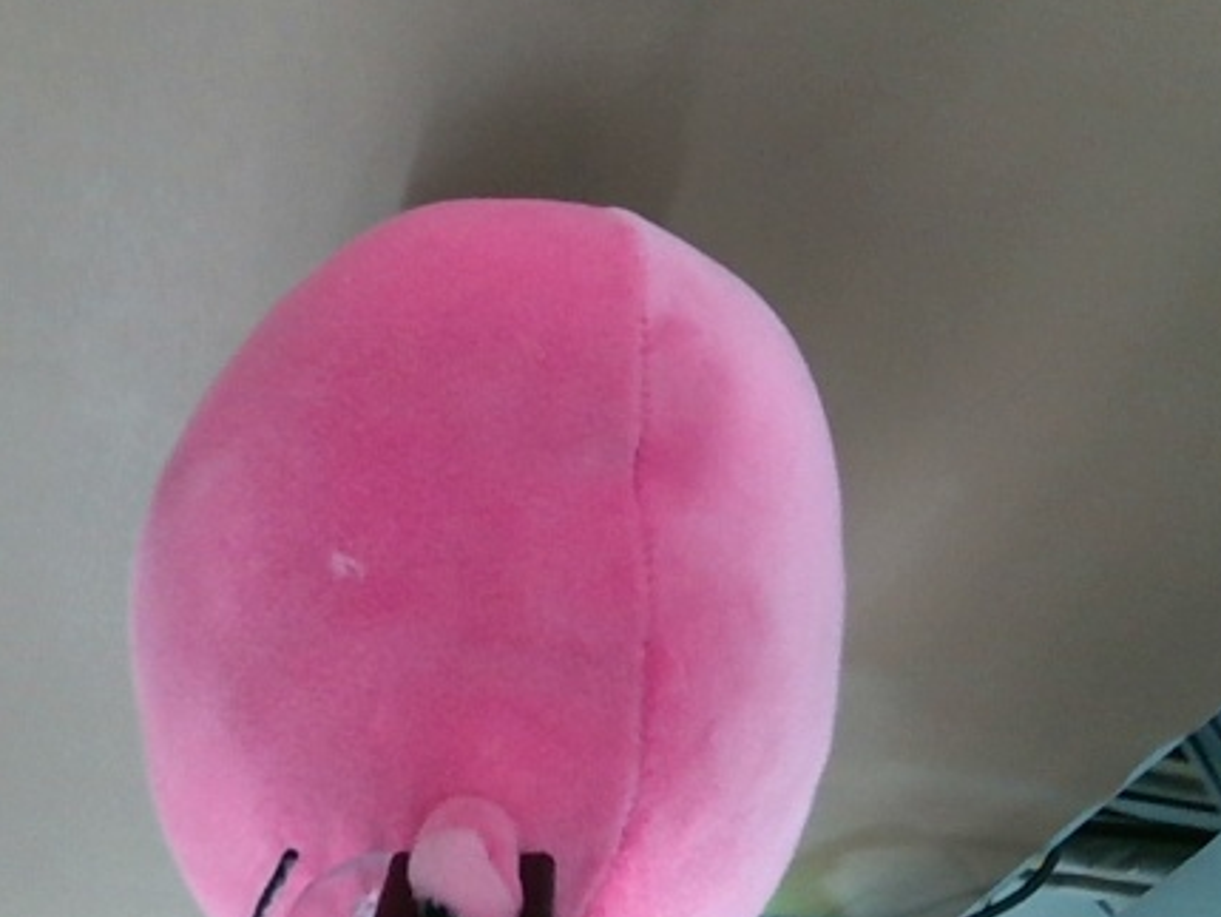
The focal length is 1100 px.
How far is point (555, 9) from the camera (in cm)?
46.0
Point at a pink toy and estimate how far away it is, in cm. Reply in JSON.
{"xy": [489, 569], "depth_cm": 20.8}
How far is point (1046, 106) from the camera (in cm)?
50.5
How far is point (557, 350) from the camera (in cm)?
24.1
